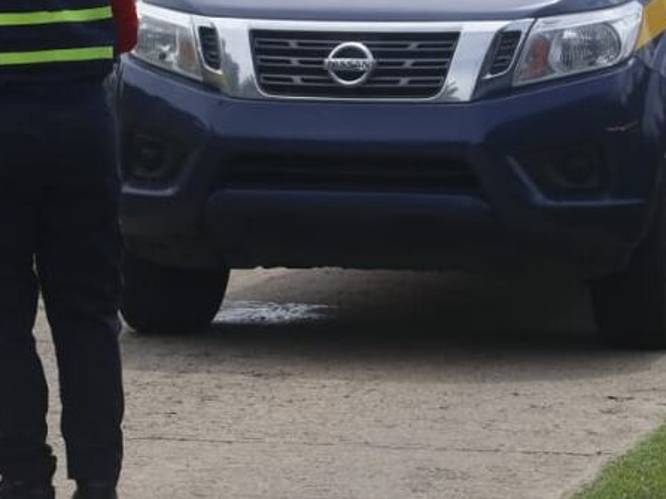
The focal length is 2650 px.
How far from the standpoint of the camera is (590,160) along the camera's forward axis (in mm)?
8548

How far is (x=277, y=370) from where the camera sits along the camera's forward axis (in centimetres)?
871

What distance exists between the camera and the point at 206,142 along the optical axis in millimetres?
8619

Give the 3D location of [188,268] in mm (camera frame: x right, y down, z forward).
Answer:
(-489, 66, 8984)

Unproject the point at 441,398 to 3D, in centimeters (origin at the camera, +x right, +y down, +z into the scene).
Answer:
(33, 46, 820)

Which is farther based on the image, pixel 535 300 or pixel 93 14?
pixel 535 300

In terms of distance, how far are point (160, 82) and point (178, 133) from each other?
22 centimetres

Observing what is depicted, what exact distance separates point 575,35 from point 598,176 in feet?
1.54

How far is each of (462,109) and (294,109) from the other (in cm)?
55

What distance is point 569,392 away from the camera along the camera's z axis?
8.31 m

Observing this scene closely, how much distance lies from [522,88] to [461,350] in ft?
3.49

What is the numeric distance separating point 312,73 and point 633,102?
1.04 metres

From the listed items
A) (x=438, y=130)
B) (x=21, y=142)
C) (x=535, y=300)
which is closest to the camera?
(x=21, y=142)

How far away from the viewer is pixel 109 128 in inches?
249

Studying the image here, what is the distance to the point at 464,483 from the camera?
6.92 meters

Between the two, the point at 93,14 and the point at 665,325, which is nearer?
the point at 93,14

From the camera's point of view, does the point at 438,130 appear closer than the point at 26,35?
No

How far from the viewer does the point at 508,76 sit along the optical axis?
8.51m

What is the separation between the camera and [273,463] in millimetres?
7172

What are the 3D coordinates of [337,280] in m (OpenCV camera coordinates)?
(0.02, 0.13, 10.82)

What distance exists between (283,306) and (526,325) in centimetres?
100

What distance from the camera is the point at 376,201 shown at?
8.46 m

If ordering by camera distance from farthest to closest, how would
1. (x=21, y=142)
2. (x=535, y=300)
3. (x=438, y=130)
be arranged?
(x=535, y=300)
(x=438, y=130)
(x=21, y=142)
